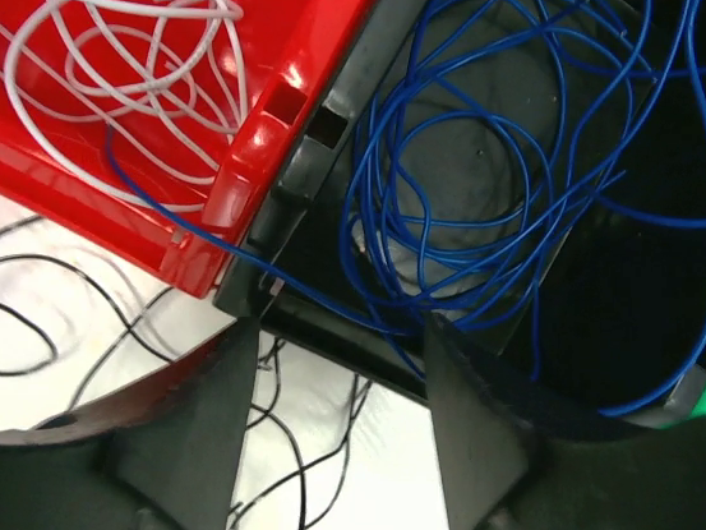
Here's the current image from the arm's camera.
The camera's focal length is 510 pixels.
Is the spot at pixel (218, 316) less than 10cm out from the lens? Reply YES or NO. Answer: NO
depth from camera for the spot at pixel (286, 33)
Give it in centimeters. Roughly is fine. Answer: around 18cm
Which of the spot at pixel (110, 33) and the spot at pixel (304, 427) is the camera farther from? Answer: the spot at pixel (304, 427)
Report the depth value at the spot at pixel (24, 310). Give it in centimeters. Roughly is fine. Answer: around 18cm
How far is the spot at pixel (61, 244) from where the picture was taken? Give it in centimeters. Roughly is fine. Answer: around 18cm
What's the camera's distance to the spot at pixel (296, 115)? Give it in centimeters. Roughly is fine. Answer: around 12cm
